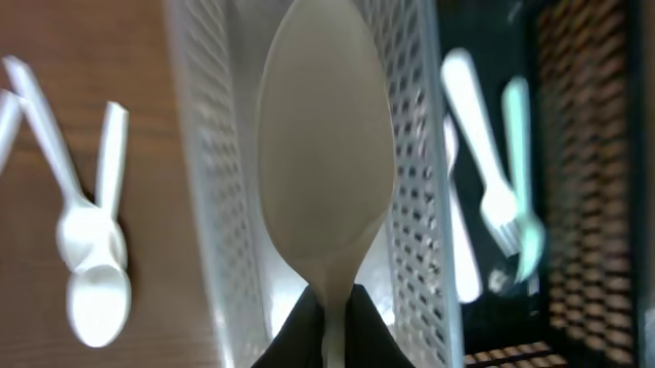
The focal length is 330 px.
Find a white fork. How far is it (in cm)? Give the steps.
Pixel: (498, 210)
Edges: (453, 50), (512, 254)
Apparent span = √((512 - 453)² + (254 - 50)²) = 212 px
Actual span ≈ 16.6 cm
Depth = focal length × actual span / apparent span = 330 × 16.6 / 212 = 25.8 cm
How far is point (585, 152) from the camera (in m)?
0.220
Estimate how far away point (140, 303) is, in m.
0.245
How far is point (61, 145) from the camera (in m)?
0.230
